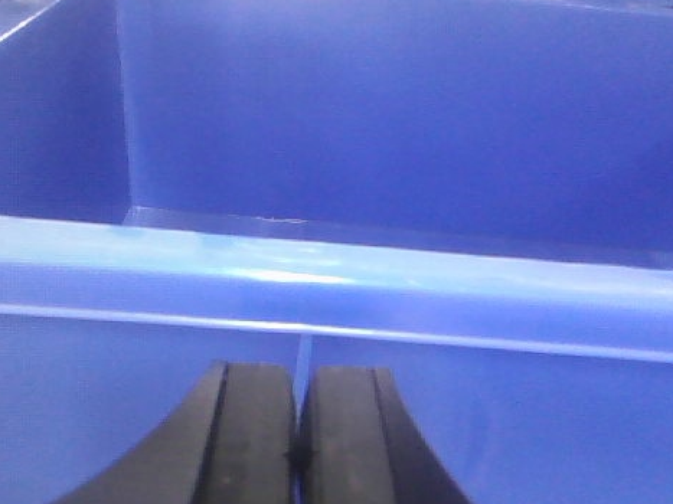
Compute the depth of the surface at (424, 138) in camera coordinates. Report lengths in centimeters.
49.3

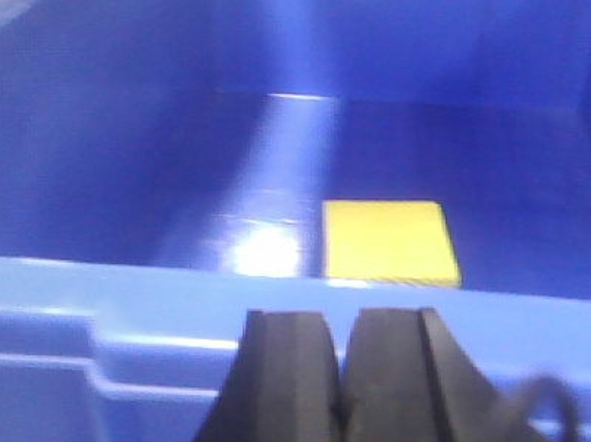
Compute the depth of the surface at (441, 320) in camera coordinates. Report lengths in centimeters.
10.8

